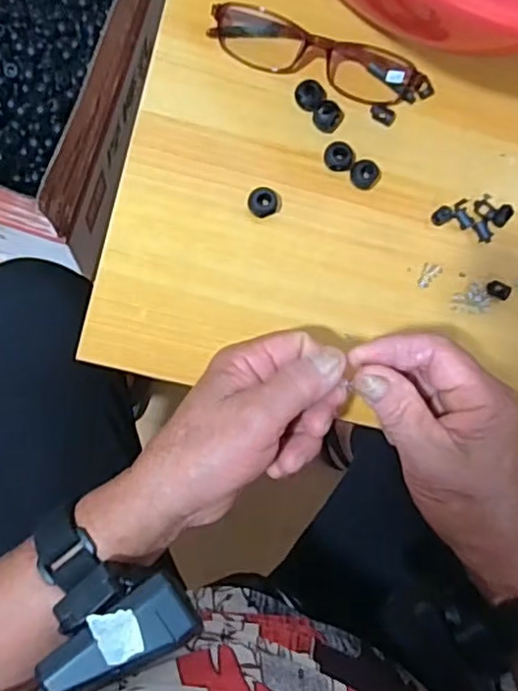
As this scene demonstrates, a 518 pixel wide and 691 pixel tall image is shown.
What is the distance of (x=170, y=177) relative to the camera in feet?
1.29

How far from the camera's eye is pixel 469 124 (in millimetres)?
425

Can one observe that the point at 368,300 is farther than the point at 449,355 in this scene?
Yes

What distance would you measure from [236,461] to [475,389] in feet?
0.38

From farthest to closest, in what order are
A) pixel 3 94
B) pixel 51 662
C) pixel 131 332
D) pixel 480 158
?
pixel 3 94 → pixel 480 158 → pixel 131 332 → pixel 51 662

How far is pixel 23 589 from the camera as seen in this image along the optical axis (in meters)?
0.29

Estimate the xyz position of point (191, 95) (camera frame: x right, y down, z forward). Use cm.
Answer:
(-4.2, -15.3, 40.0)

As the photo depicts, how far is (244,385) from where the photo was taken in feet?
1.01

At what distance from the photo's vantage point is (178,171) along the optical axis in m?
0.39

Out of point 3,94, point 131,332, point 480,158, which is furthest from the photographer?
point 3,94

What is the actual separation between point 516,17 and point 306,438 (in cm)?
23.2

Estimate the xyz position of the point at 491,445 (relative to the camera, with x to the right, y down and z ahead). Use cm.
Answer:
(10.7, 4.6, 29.0)

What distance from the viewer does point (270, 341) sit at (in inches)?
13.00

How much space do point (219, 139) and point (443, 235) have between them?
0.508 feet

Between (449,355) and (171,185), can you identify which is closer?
(449,355)

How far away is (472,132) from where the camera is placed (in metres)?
0.42

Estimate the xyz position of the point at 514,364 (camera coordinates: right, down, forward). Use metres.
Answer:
(0.163, 0.012, 0.407)

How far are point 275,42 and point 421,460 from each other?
271 mm

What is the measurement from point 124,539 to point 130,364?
11.0 cm

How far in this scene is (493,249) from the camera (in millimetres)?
415

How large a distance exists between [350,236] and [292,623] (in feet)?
0.78

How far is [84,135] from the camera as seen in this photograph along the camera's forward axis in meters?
0.62
